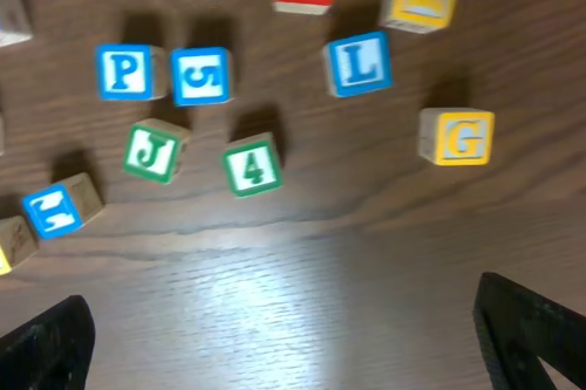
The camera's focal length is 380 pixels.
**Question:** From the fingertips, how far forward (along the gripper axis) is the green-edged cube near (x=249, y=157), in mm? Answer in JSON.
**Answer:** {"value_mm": 135}

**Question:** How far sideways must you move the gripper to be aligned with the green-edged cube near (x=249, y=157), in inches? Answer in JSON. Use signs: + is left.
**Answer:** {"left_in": 0.5}

